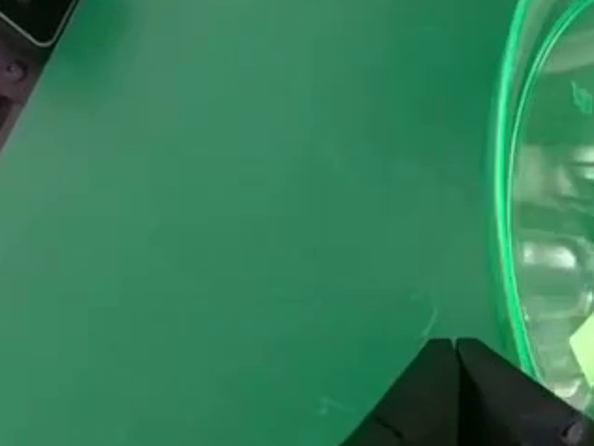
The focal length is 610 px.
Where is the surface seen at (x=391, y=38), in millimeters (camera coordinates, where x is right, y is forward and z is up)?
(35, 221, 66)

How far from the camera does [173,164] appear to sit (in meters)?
0.22

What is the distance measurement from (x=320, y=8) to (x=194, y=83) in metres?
0.05

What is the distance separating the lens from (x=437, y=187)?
207mm

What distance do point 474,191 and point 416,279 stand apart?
37mm

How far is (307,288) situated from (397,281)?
1.20 inches

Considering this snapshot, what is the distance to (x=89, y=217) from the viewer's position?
22.5 centimetres

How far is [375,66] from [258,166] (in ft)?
0.18

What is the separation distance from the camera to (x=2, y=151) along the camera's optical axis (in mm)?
236

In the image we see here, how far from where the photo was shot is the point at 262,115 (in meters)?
0.22

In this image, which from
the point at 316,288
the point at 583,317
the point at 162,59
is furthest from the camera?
the point at 162,59

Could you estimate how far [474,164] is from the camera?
0.678 feet

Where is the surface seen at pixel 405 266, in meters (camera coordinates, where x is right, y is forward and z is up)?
(0.037, 0.204, -0.015)

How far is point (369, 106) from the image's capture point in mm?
217

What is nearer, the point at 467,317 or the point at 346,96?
the point at 467,317

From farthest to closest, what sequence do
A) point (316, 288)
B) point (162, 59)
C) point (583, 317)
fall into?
1. point (162, 59)
2. point (316, 288)
3. point (583, 317)

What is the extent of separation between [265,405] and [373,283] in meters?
0.05

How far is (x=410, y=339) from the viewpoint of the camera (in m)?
0.20

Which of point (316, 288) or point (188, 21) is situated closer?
point (316, 288)

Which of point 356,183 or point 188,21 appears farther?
point 188,21

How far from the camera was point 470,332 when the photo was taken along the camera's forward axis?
0.20 meters

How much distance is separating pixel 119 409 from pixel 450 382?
155 mm

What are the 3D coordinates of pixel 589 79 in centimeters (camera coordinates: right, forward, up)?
(9.2, 18.4, 4.6)
